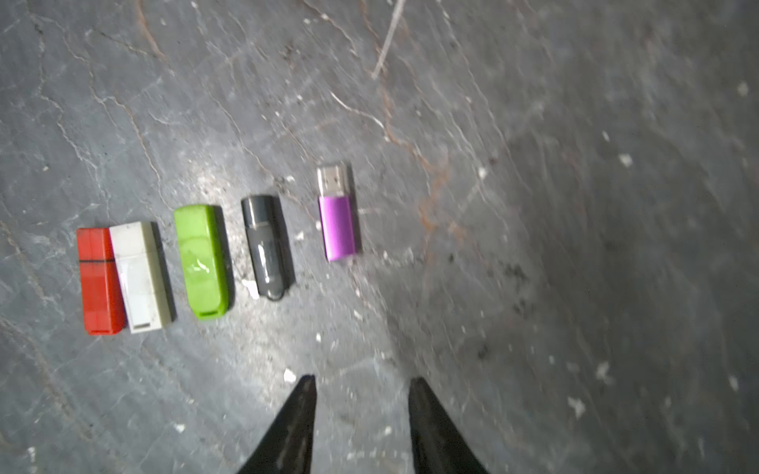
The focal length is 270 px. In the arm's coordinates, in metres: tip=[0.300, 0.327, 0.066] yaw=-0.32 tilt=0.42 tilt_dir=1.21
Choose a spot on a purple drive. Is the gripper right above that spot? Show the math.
Purple drive: pixel (337, 226)
Spot straight below the gripper: (365, 323)
Error right in the image ≈ -0.016 m
Error up in the image ≈ 0.054 m
Image right, in the arm's axes = (cos(yaw), sin(yaw)) = (cos(-0.32), sin(-0.32)) = (0.949, -0.315)
Image up, in the arm's axes = (-sin(yaw), cos(yaw)) = (0.315, 0.949)
Move = error right × image right + error up × image up = -0.016 × (0.949, -0.315) + 0.054 × (0.315, 0.949) = (0.002, 0.056) m
Goal = tip + move = (0.300, 0.327) + (0.002, 0.056) = (0.302, 0.383) m
Length of the move = √(0.002² + 0.056²) = 0.056 m
Lined up (within 0.02 m)? 0.056 ≥ 0.02, so no
